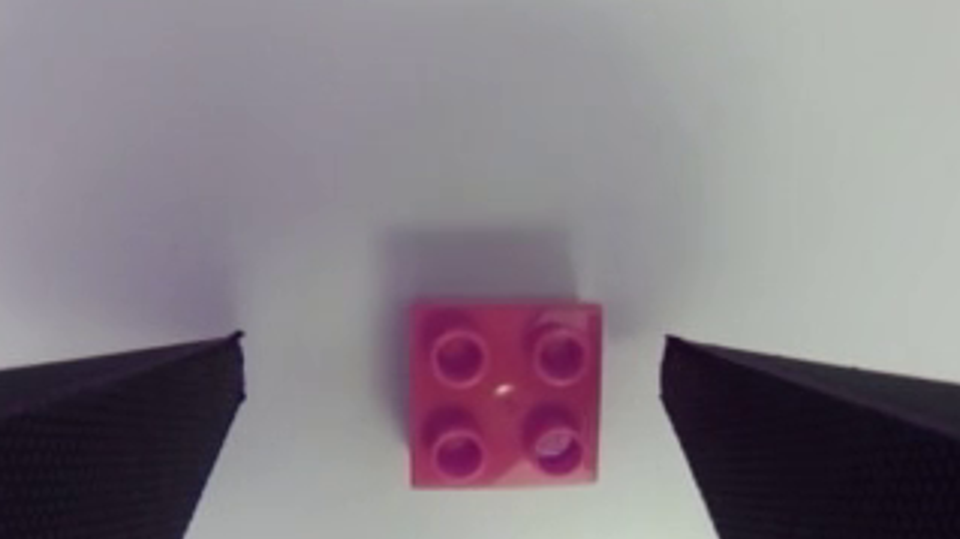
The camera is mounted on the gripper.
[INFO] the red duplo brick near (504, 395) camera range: 10.5 centimetres
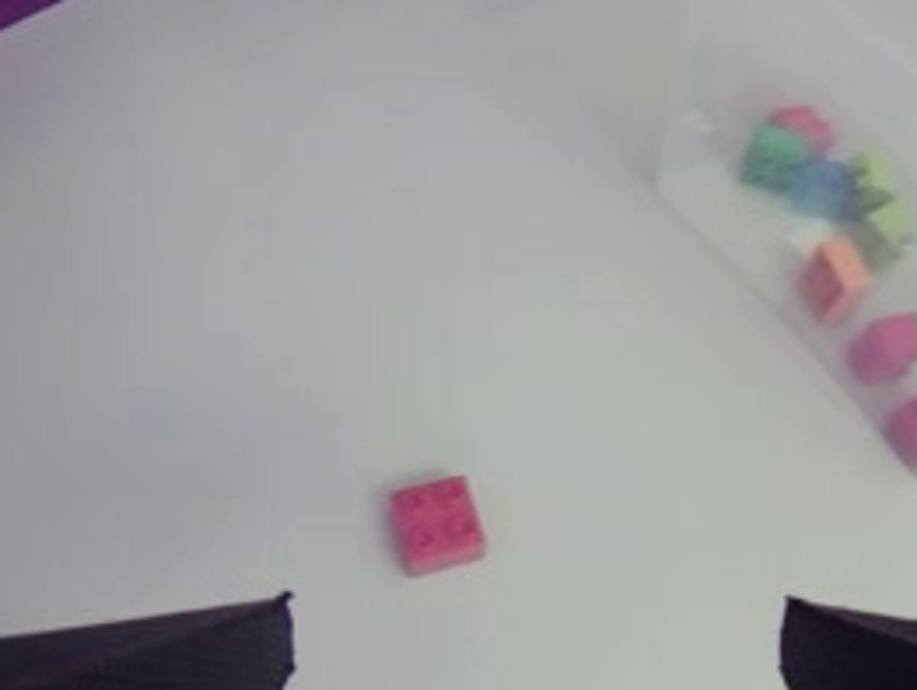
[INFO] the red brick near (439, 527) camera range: 30.9 centimetres
